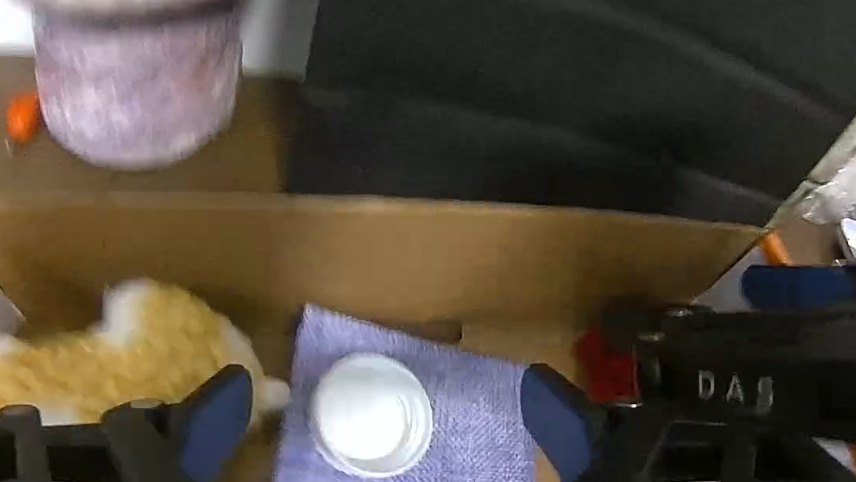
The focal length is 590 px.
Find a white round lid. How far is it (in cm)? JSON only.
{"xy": [373, 415], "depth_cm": 18.5}
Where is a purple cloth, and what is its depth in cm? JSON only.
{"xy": [460, 481], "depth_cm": 18.8}
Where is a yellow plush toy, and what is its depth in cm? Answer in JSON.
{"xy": [97, 364], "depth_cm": 14.3}
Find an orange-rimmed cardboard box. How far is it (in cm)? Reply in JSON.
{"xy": [317, 245], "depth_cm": 18.8}
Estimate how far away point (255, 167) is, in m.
0.28
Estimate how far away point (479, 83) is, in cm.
23.0
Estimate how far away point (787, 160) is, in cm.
24.2
